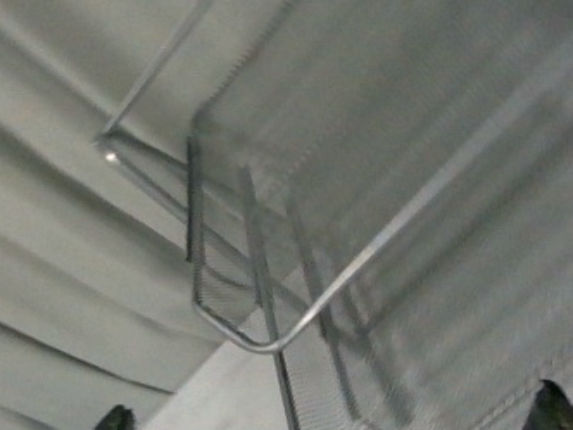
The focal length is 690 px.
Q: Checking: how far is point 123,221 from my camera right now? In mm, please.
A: 648 mm.
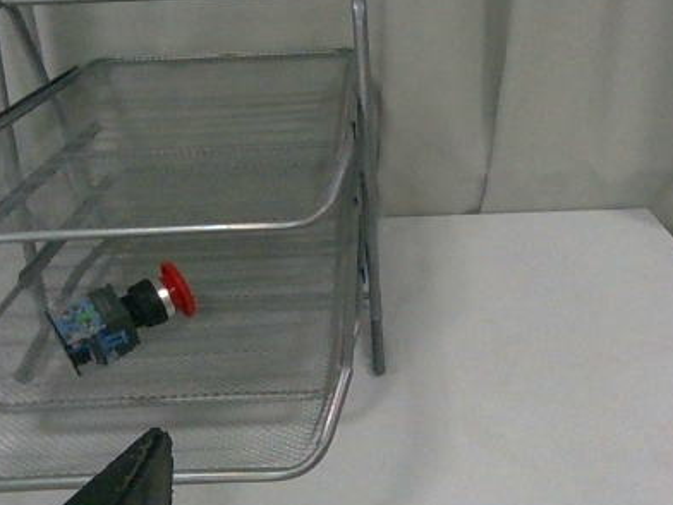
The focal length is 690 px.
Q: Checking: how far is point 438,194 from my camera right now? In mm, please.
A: 743 mm.
